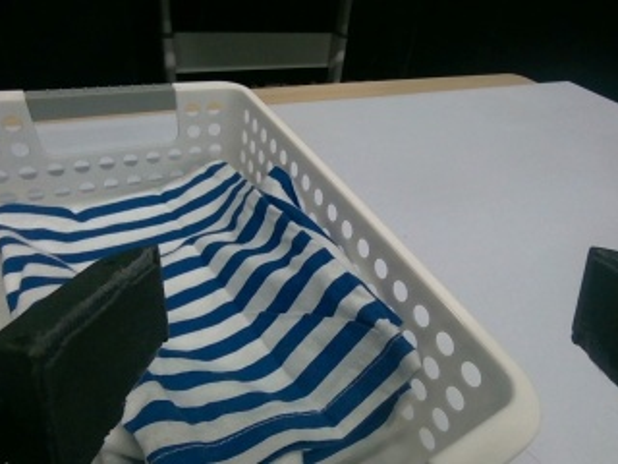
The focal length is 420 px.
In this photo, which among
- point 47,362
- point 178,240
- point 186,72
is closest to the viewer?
point 47,362

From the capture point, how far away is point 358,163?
15.15 inches

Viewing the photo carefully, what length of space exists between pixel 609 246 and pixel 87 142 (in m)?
0.434

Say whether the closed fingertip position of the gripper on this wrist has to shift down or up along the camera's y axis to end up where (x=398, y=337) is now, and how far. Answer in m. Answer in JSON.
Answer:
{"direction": "down", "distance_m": 0.034}

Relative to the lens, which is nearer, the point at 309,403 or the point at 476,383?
the point at 476,383

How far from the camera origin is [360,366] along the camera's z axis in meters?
0.177

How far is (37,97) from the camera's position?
0.787 ft

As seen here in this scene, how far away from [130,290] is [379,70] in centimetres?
228.8

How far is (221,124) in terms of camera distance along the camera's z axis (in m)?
0.295

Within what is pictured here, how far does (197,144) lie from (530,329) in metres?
0.248

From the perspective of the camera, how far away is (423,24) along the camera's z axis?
65.98 inches

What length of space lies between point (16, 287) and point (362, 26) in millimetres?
2058

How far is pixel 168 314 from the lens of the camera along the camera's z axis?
212 millimetres

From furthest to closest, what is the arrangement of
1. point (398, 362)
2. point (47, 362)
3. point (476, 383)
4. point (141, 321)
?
point (398, 362), point (476, 383), point (141, 321), point (47, 362)

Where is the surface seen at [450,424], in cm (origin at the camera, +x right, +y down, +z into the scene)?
(5.3, 7.2, 15.4)

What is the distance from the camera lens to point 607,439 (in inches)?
7.78

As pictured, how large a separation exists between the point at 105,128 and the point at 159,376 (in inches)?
10.89

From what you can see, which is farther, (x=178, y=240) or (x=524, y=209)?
(x=524, y=209)

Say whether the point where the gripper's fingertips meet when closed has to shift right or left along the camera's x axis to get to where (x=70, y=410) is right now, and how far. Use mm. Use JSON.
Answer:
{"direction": "left", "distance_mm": 49}

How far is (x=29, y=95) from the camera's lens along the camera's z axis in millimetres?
240

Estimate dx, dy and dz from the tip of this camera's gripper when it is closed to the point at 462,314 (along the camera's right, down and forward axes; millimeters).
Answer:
(39, 22, 35)

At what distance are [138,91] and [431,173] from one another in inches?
10.00

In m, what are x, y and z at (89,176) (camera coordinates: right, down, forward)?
(-0.139, -0.035, 0.274)

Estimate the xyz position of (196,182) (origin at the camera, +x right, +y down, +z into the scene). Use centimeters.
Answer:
(-7.5, -3.3, 28.5)

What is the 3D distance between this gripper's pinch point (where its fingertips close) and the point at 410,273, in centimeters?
5.9

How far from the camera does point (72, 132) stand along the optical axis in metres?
0.359

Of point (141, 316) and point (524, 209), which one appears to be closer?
point (141, 316)
